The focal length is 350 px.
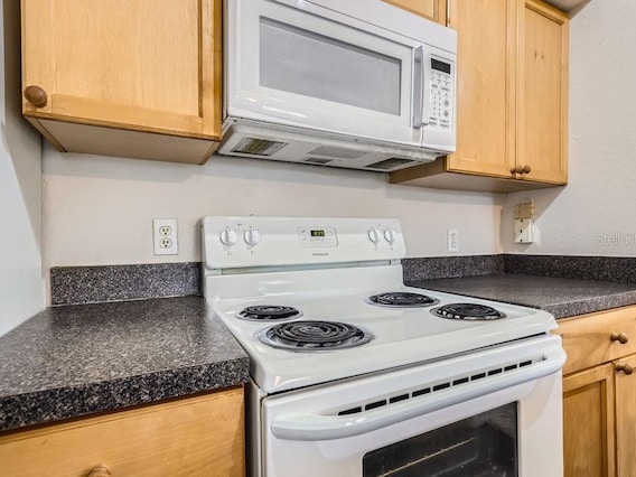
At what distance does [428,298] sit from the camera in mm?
1173

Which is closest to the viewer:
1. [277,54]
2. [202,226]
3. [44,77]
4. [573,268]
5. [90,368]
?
[90,368]

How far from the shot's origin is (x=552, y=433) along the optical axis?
2.96ft

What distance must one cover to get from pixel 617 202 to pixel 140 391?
5.86 ft

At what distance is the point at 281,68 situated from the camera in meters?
0.93

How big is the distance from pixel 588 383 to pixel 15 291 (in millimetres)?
1547

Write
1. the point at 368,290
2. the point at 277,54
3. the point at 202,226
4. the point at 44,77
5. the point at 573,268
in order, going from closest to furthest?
the point at 44,77 → the point at 277,54 → the point at 202,226 → the point at 368,290 → the point at 573,268

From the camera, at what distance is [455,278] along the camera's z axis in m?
1.66

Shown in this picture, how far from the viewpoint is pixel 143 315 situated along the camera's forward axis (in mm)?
877

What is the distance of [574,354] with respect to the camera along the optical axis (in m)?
1.06

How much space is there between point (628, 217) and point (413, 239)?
0.81m

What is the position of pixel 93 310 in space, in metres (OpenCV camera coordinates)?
(-0.61, 0.19, 0.93)

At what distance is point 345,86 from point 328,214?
1.68ft

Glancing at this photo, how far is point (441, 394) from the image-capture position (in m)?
0.69

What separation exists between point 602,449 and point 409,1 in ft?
5.05

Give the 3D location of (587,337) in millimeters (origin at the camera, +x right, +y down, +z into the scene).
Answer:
(802, 296, 1086)

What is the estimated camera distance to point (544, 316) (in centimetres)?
93

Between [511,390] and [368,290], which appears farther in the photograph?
[368,290]

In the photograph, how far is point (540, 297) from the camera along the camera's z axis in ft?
3.70

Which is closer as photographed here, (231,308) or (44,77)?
(44,77)

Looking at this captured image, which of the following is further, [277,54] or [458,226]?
[458,226]

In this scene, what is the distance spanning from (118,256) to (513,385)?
3.63 feet

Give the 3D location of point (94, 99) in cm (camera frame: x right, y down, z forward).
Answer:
(-50, -31, 77)
